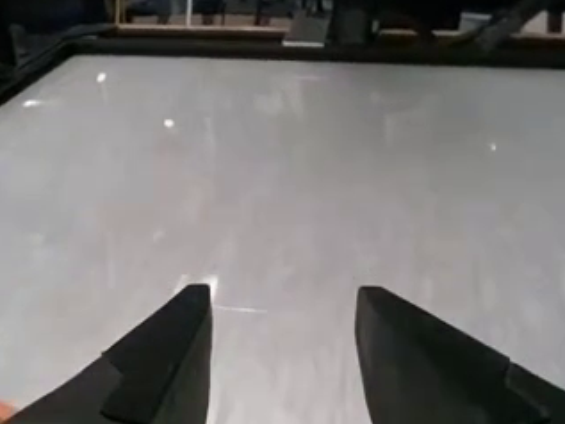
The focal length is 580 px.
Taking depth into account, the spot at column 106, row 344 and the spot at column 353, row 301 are 13 centimeters apart.
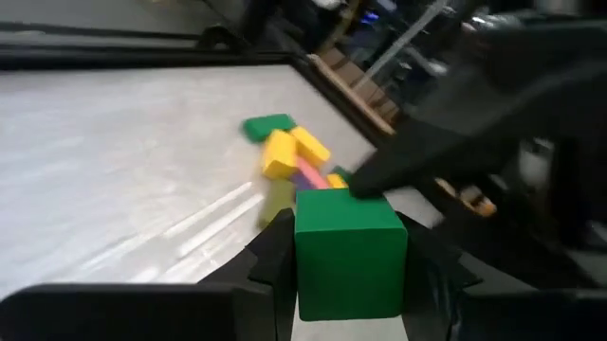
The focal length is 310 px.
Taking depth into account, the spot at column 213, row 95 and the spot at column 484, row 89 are 37 centimeters apart.
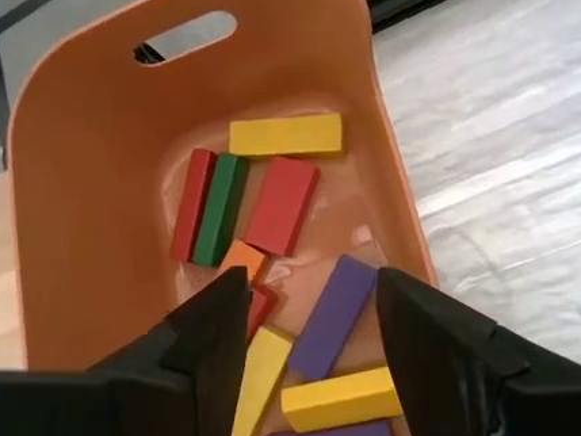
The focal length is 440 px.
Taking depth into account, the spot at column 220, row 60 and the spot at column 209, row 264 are 13 centimeters apart.
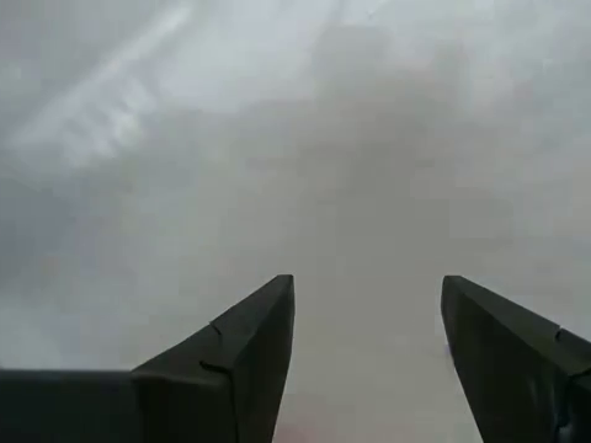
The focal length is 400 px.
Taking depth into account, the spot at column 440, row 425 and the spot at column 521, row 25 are 22 centimeters apart.
